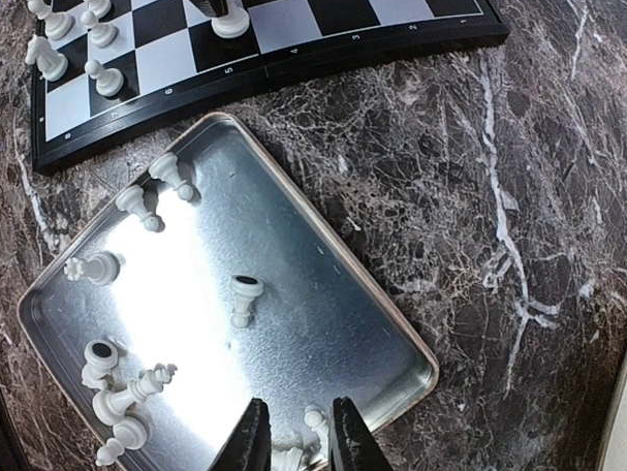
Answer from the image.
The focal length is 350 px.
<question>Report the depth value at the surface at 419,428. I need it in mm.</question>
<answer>159</answer>
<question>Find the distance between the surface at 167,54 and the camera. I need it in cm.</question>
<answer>15.7</answer>
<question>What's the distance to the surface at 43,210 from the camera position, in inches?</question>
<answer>6.6</answer>
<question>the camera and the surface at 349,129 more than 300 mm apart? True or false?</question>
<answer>false</answer>
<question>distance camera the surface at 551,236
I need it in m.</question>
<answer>0.165</answer>
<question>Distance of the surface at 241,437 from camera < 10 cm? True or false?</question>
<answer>true</answer>
